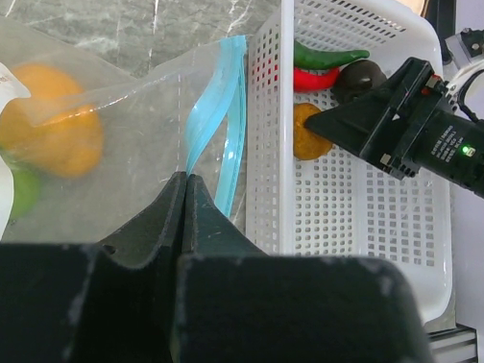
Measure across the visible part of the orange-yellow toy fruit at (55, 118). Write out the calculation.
True size ≈ 8.5 cm
Opposite edges: (43, 169), (66, 74)
Size in the image = √((66 - 43)² + (169 - 74)²) = 98 px
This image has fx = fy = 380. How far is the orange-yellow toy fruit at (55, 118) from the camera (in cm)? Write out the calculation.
Depth = focal length · true size / size in the image = 380 · 8.5 / 98 = 33.0 cm
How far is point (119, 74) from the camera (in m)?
0.356
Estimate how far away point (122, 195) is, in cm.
34.7
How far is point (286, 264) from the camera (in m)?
0.033
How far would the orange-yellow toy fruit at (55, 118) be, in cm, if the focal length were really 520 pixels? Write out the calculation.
Depth = focal length · true size / size in the image = 520 · 8.5 / 98 = 45.1 cm
